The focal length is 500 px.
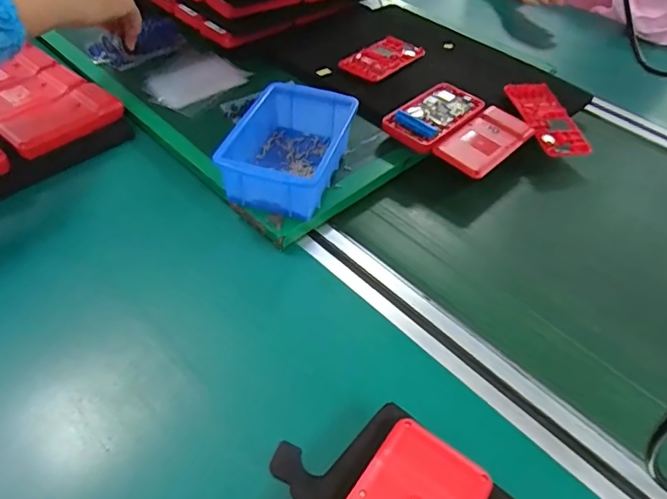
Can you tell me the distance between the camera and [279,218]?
18.33 inches

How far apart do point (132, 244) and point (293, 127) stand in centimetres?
21.2

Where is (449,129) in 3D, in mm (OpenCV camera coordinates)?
(127, -132, 545)

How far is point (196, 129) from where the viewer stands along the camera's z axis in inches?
21.91

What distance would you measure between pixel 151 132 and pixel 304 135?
166 mm

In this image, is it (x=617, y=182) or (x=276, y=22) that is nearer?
(x=617, y=182)

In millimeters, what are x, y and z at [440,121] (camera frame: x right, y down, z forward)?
(120, -143, 556)

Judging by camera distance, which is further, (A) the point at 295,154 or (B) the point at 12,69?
(B) the point at 12,69

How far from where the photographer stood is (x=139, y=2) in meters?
0.729

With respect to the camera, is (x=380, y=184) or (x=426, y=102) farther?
(x=426, y=102)

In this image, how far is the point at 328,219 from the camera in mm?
487

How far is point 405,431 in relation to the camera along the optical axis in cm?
29.2

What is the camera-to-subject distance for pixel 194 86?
60.3cm

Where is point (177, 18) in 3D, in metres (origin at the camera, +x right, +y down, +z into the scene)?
(-0.220, -0.325, 0.698)

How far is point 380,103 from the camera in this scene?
599 mm

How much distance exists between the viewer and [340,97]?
20.41 inches

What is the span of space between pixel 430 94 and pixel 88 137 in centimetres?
39.1

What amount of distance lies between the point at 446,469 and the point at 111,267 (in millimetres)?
370

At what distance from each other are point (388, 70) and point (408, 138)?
0.155 metres

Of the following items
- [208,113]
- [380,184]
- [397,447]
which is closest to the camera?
[397,447]

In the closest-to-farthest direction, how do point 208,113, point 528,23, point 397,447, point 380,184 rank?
point 397,447, point 380,184, point 208,113, point 528,23

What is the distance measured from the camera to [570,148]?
56.0cm

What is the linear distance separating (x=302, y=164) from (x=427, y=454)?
1.039 feet
